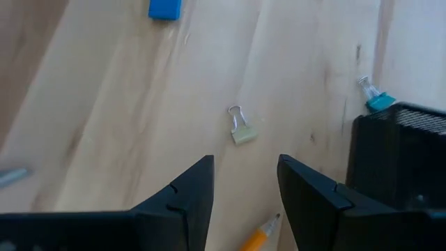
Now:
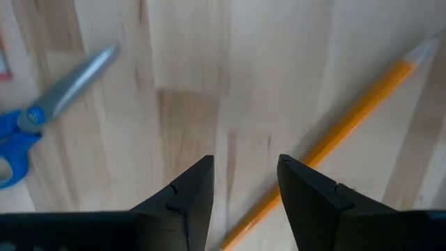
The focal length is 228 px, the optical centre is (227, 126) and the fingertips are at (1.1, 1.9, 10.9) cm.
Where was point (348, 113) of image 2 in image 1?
out of view
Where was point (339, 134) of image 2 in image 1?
out of view
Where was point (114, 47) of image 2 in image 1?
[25, 170]
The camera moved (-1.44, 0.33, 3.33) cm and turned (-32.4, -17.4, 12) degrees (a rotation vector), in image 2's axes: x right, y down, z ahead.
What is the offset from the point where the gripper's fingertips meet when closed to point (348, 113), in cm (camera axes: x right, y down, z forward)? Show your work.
Match in image 1: out of view, so can't triangulate
Depth by eye: about 11.4 cm
Right of the camera = (x - centre x) * depth / focal length = (348 - 227) * 11.4 / 228 = 6.1 cm
Down from the camera = (y - centre y) * depth / focal length = (113 - 126) * 11.4 / 228 = -0.7 cm
From the fingertips = (right, down, depth) - fingertips = (6.1, -0.7, 11.4) - (1.1, 1.9, 10.9) = (5.0, -2.6, 0.5) cm
Between the fingers? no
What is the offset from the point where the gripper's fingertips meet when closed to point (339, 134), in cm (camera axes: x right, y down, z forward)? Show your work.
Match in image 1: out of view, so can't triangulate
Depth by eye: about 11.7 cm
Right of the camera = (x - centre x) * depth / focal length = (339 - 227) * 11.7 / 228 = 5.7 cm
Down from the camera = (y - centre y) * depth / focal length = (134 - 126) * 11.7 / 228 = 0.4 cm
From the fingertips = (right, down, depth) - fingertips = (5.7, 0.4, 11.7) - (1.1, 1.9, 10.9) = (4.6, -1.5, 0.8) cm
Between the fingers? maybe
